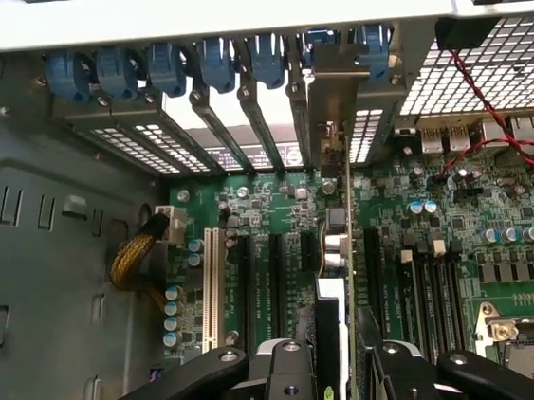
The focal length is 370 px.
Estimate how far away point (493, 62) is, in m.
0.17
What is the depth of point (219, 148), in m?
0.21
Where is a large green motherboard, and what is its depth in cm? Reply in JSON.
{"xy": [505, 279], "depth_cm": 22.8}
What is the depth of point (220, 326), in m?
0.23
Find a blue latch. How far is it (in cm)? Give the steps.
Location: (165, 67)
Edge pixels: (149, 73), (183, 66)
Size in the image = sqrt((183 - 149)**2 + (73 - 66)**2) = 35 px
Actual size ~ 1.3 cm
Depth = focal length * actual size / size in the image = 370 * 1.3 / 35 = 13.7 cm
